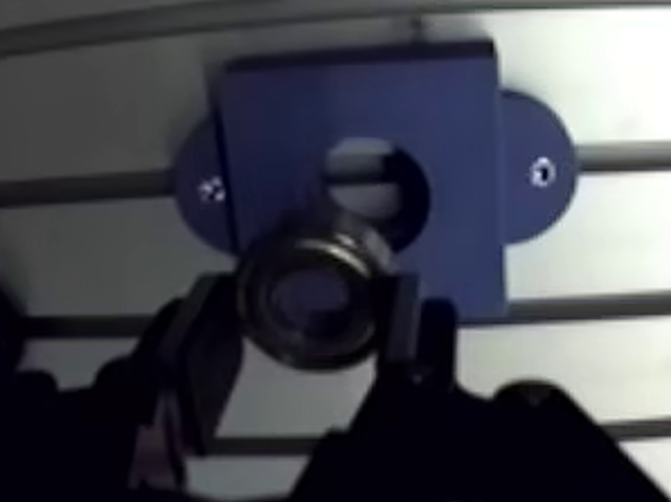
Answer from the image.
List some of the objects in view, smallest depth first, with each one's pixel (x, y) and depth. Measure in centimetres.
metal ring: [305, 291], 17.6 cm
blue mounting block: [476, 167], 22.9 cm
metal screw: [541, 172], 24.8 cm

